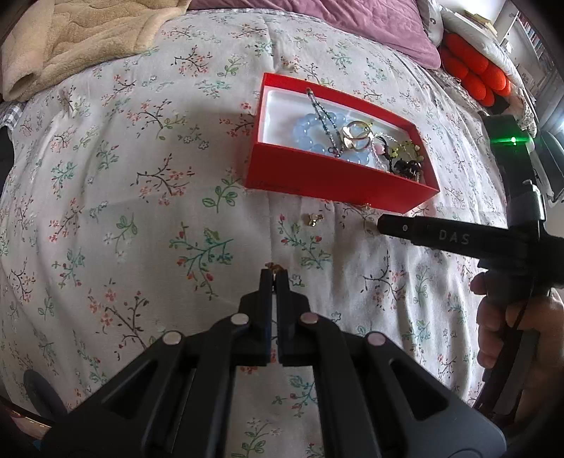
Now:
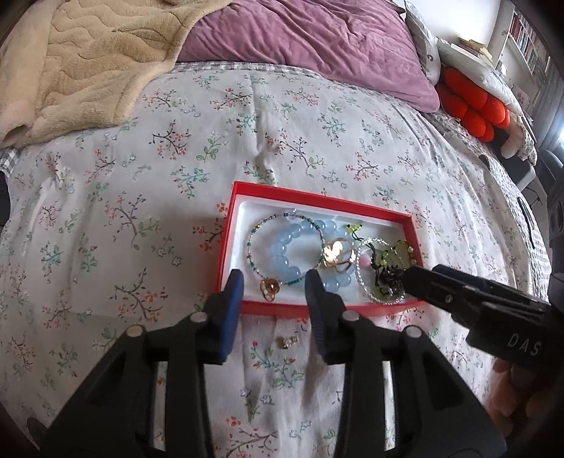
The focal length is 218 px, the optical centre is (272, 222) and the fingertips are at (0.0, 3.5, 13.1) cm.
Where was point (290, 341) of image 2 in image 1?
[316, 218]
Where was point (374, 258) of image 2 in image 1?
[387, 150]
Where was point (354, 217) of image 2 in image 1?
[366, 115]
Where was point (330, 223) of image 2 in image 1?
[345, 117]
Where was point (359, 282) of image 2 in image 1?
[377, 160]
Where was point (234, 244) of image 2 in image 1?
[265, 120]
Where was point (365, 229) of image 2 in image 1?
[375, 128]
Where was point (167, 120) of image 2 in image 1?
[189, 45]
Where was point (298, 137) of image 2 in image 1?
[310, 63]
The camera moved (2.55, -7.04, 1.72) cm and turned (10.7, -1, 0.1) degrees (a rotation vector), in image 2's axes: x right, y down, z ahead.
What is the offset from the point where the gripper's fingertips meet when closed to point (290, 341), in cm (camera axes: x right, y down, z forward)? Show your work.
Match in image 1: (316, 218)
Lens distortion: too large to triangulate
Estimated depth ≈ 16.5 cm
Right of the camera ≈ 1.5 cm
Down from the camera ≈ 10.2 cm
From the fingertips = (right, down, depth) - fingertips = (1.5, 10.2, 16.5) - (0.0, 3.5, 13.1) = (1.5, 6.7, 3.4) cm
Between the fingers? no
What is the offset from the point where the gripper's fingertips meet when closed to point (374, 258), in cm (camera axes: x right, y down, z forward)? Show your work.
Match in image 1: (387, 150)
Lens distortion: too large to triangulate
Estimated depth ≈ 18.1 cm
Right of the camera ≈ 9.3 cm
Down from the camera ≈ 3.3 cm
From the fingertips = (right, down, depth) - fingertips = (9.3, 3.3, 18.1) - (0.0, 3.5, 13.1) = (9.3, -0.2, 5.0) cm
Between the fingers? no
